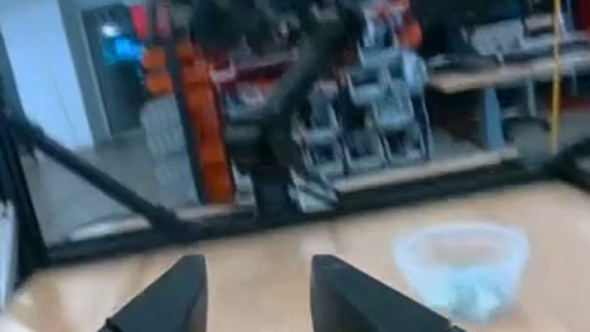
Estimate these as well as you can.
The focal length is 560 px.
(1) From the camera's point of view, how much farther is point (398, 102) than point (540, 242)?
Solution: about 64 inches
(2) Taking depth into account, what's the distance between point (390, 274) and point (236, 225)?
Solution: about 10 inches
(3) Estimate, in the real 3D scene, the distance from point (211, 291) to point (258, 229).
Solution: about 6 inches
